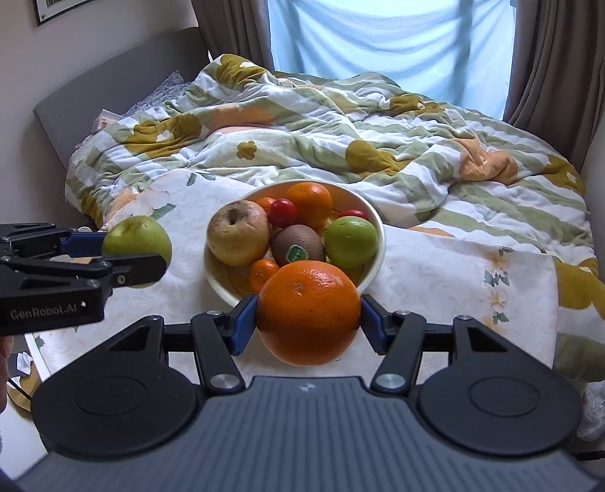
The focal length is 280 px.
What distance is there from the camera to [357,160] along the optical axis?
2.323ft

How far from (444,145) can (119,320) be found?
2.718ft

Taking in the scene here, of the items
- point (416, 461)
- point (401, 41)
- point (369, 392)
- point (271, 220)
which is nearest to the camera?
point (416, 461)

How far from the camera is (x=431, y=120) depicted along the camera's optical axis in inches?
34.65

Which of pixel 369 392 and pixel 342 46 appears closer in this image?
pixel 369 392

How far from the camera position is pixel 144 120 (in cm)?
95.5

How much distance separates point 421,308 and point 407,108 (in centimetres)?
92.9

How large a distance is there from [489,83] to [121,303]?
1.571 meters

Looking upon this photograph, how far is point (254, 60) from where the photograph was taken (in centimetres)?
138.4

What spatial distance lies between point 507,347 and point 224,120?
1039mm

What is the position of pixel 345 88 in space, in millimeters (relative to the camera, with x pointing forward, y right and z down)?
(1088, 171, -616)

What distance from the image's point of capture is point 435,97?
1.219 m

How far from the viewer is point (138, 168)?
0.863 m

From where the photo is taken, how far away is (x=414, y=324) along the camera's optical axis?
0.087 metres

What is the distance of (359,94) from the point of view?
3.399 feet

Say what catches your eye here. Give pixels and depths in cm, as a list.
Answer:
- wrinkled brownish apple [238, 237]: 27.3 cm
- kiwi [299, 244]: 27.8 cm
- small green apple [352, 240]: 27.1 cm

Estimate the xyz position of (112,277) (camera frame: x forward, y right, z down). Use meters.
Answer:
(0.115, -0.096, 0.022)
